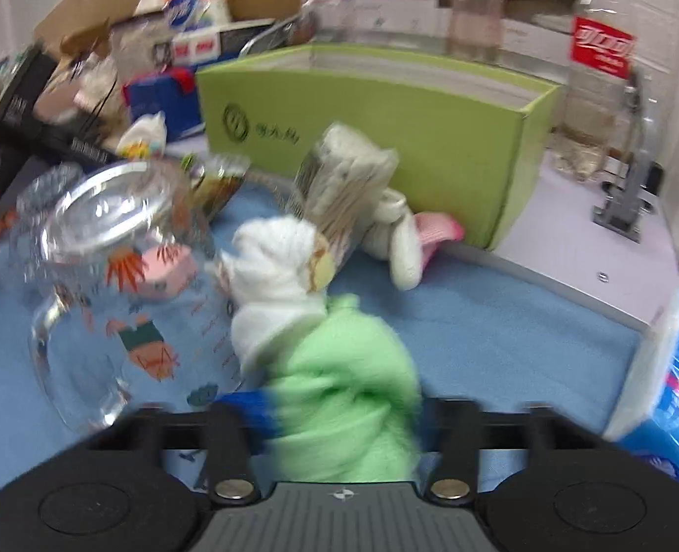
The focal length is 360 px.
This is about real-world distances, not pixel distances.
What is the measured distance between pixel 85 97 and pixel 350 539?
784 mm

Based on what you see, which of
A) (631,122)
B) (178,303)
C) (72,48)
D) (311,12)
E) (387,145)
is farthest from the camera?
(72,48)

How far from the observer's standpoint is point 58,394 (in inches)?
3.97

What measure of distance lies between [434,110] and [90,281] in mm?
180

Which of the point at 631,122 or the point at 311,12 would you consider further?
the point at 311,12

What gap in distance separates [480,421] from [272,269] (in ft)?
0.333

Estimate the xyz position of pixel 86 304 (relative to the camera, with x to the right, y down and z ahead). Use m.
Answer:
(-0.085, 0.009, 0.103)

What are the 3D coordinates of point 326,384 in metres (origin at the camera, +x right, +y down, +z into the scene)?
(-0.004, 0.034, 0.111)

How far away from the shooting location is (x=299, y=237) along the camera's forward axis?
0.532 ft

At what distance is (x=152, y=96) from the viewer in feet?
1.215

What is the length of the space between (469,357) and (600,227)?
0.589ft

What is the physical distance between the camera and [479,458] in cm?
6.3

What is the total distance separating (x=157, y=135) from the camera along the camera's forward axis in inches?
13.73

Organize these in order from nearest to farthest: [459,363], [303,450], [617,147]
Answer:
[303,450] → [459,363] → [617,147]

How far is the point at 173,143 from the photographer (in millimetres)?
386

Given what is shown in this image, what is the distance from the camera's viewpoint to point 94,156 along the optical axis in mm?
242

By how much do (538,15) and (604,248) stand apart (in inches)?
12.56

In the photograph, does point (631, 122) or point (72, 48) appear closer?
point (631, 122)

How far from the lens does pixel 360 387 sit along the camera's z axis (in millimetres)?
114

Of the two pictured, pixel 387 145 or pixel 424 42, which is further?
pixel 424 42

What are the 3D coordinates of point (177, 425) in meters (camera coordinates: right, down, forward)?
(-0.039, 0.035, 0.076)

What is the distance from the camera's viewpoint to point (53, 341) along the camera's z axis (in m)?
0.099

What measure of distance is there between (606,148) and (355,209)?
0.288 metres
